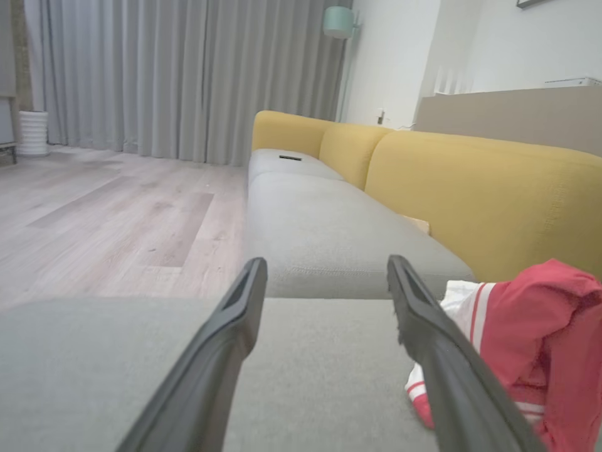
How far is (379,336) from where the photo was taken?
1.249 feet

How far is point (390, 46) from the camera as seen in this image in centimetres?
230.7

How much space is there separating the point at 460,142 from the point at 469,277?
1.724 ft

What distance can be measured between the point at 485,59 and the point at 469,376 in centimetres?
212.4

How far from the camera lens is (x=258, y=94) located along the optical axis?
3541 millimetres

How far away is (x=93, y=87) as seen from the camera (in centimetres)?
325.3

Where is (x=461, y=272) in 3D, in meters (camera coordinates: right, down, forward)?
(0.412, 0.120, 0.751)

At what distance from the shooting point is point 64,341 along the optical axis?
331 mm

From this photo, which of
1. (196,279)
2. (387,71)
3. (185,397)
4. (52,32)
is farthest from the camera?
(52,32)

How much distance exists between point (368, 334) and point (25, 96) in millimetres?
3443

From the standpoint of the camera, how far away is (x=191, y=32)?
3.251 meters

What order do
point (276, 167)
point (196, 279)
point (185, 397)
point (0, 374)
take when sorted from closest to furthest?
point (185, 397) → point (0, 374) → point (196, 279) → point (276, 167)

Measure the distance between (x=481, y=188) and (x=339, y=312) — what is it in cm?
66.7

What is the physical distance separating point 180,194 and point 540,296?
2.285 m

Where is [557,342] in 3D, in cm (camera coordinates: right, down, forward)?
(20.1, 9.1, 21.6)

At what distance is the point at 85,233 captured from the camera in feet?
4.681

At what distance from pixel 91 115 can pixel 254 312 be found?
4.082 metres

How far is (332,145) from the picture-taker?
96.13 inches

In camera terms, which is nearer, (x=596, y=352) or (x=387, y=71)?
(x=596, y=352)

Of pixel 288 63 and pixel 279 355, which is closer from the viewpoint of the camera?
pixel 279 355

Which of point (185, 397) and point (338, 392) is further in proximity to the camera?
point (338, 392)

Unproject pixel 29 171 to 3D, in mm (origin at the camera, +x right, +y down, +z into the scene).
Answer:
(-1925, -385, 2265)

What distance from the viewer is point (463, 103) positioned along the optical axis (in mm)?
1437
